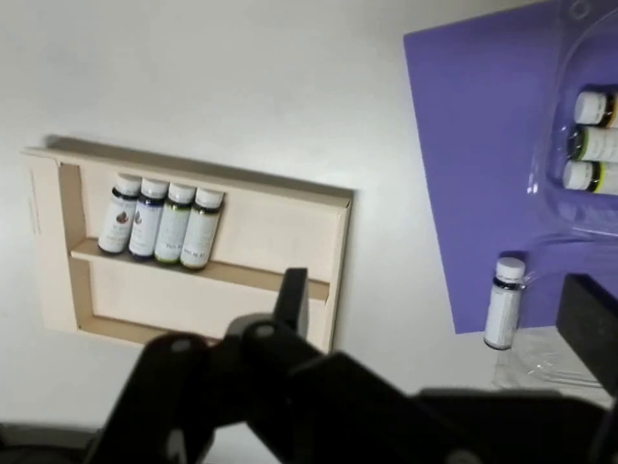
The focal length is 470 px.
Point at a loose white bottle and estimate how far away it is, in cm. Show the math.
Position in the image: (503, 306)
Edges: (497, 349), (512, 257)
Size in pixels = √((512 - 497)² + (349 - 257)²) = 93 px
Actual size ≈ 8.3 cm
Distance from the camera = focal length × actual size / size in pixels = 470 × 8.3 / 93 = 41.9 cm
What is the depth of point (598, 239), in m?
0.38
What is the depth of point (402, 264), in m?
0.42
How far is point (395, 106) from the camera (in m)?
0.37
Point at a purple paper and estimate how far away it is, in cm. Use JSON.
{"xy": [475, 130], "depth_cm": 36.6}
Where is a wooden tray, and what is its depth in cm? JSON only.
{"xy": [278, 228], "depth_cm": 42.1}
